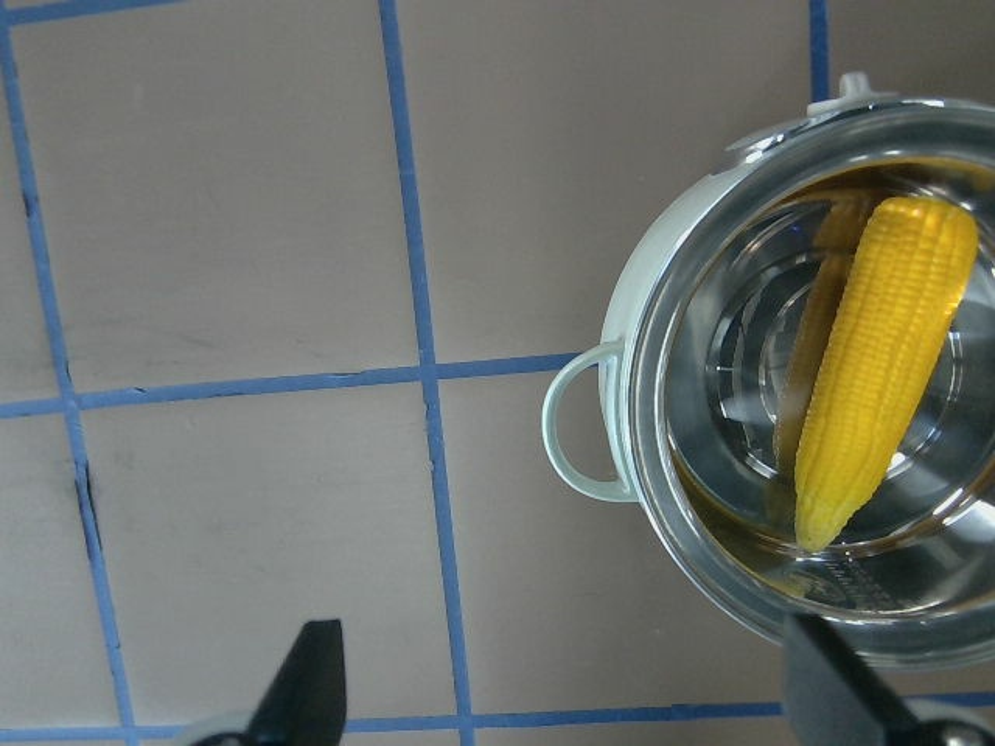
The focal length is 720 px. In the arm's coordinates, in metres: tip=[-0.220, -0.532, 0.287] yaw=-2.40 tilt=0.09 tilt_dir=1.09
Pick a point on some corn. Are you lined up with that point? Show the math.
Corn: pixel (918, 249)
Where the gripper would land: (561, 454)
Error right in the image ≈ 0.160 m
Error up in the image ≈ 0.091 m
Image right, in the arm's axes = (cos(yaw), sin(yaw)) = (cos(-2.40), sin(-2.40)) = (-0.737, -0.675)
Image up, in the arm's axes = (-sin(yaw), cos(yaw)) = (0.675, -0.737)
Move = error right × image right + error up × image up = 0.160 × (-0.737, -0.675) + 0.091 × (0.675, -0.737) = (-0.056, -0.175) m
Goal = tip + move = (-0.220, -0.532) + (-0.056, -0.175) = (-0.276, -0.707) m
Length of the move = √((-0.056)² + (-0.175)²) = 0.184 m
Lined up (within 0.02 m)? 0.184 ≥ 0.02, so no
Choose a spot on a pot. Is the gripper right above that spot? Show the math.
Pot: pixel (751, 286)
Where the gripper would land: (561, 454)
Error right in the image ≈ 0.099 m
Error up in the image ≈ 0.073 m
Image right, in the arm's axes = (cos(yaw), sin(yaw)) = (cos(-2.40), sin(-2.40)) = (-0.737, -0.675)
Image up, in the arm's axes = (-sin(yaw), cos(yaw)) = (0.675, -0.737)
Move = error right × image right + error up × image up = 0.099 × (-0.737, -0.675) + 0.073 × (0.675, -0.737) = (-0.024, -0.121) m
Goal = tip + move = (-0.220, -0.532) + (-0.024, -0.121) = (-0.244, -0.653) m
Length of the move = √((-0.024)² + (-0.121)²) = 0.123 m
Lined up (within 0.02 m)? 0.123 ≥ 0.02, so no
